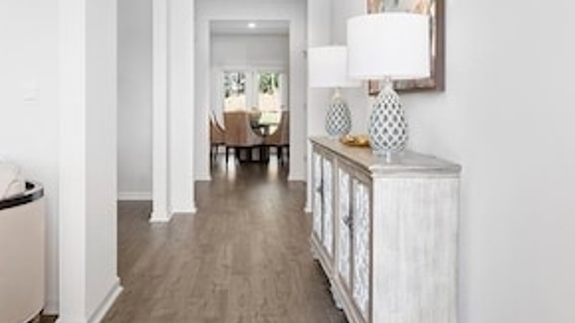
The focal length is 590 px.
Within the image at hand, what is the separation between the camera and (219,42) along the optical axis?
40.8ft

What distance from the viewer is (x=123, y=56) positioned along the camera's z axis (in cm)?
668

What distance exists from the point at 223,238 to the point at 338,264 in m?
1.94

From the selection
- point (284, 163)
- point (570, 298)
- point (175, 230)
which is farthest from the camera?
point (284, 163)

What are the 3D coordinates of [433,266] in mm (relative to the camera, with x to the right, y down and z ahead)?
(535, 389, 2206)

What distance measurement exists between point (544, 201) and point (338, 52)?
2334mm

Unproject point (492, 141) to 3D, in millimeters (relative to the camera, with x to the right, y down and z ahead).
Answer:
(675, -66, 1981)

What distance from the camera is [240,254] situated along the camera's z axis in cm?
415

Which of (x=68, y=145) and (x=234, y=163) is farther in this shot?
(x=234, y=163)

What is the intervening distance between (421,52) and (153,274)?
2218 mm

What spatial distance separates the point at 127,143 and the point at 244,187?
5.81 ft

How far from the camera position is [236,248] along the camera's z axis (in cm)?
433

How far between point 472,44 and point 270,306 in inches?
65.6

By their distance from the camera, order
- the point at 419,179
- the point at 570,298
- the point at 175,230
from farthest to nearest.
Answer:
the point at 175,230
the point at 419,179
the point at 570,298

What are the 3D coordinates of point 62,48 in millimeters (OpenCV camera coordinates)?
(-1027, -514, 2629)

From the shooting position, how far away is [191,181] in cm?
598

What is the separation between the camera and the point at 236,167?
10781 millimetres

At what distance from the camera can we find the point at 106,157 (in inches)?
120

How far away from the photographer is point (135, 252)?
421 centimetres

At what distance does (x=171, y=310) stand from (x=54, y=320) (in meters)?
0.57

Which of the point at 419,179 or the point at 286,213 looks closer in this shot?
the point at 419,179

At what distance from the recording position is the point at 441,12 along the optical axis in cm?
249

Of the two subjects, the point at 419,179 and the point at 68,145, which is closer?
the point at 419,179
